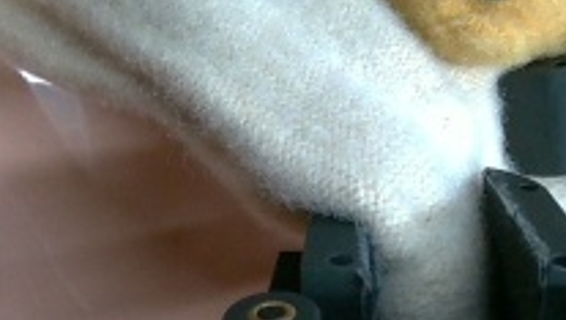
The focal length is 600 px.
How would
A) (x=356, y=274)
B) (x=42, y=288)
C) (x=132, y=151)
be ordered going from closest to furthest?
(x=356, y=274)
(x=42, y=288)
(x=132, y=151)

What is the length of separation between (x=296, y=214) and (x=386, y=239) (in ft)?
0.049

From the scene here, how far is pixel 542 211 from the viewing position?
0.082 meters

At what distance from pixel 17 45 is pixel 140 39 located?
2.2 centimetres

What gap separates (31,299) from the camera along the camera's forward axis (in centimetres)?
15.4

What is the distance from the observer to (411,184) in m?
0.087

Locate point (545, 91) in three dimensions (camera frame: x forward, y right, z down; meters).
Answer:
(0.093, 0.043, -0.011)

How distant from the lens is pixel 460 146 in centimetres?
9.2

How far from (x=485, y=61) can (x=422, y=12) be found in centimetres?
1.3

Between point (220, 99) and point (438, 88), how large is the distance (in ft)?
0.111

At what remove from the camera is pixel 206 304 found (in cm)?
17.3

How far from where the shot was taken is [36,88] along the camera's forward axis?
0.553ft

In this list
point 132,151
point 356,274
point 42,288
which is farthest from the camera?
point 132,151

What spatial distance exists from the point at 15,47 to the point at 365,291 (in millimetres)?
67

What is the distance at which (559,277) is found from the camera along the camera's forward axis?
6.8 centimetres

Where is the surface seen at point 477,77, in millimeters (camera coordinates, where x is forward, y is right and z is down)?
(95, 32, -14)

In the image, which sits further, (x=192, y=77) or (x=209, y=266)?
(x=209, y=266)

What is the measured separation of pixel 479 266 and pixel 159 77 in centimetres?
5.6

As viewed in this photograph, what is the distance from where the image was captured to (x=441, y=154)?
0.090 m

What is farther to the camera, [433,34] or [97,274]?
[97,274]

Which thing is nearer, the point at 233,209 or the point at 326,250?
the point at 326,250

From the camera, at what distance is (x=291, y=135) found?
0.088 meters

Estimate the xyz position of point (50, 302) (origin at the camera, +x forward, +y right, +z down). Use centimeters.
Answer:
(15.6, -5.7, 3.5)
